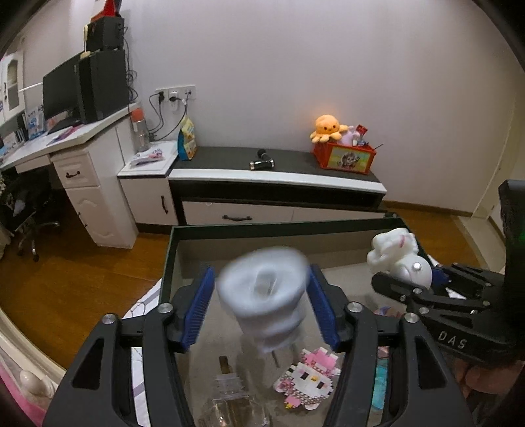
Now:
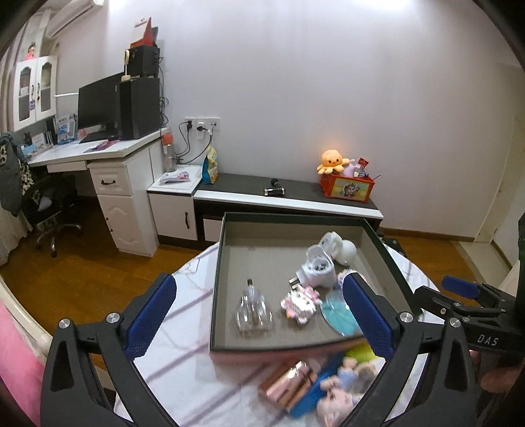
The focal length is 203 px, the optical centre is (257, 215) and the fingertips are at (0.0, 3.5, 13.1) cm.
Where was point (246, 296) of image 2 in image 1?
[220, 393]
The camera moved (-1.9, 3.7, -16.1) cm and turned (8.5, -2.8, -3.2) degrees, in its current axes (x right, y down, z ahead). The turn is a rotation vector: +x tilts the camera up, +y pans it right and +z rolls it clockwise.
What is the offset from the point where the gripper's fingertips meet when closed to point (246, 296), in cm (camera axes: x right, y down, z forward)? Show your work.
Same point in image 1: (220, 393)
Lens distortion: too large to triangulate
Depth by eye ~ 24.7 cm
Right of the camera ~ -1.4 cm
Down from the camera ~ 10.3 cm
From the fingertips = (right, down, depth) - fingertips = (-1.4, 10.3, 24.7) - (0.0, 3.5, 13.1) = (-1.4, 6.8, 11.6) cm
Between the fingers? no
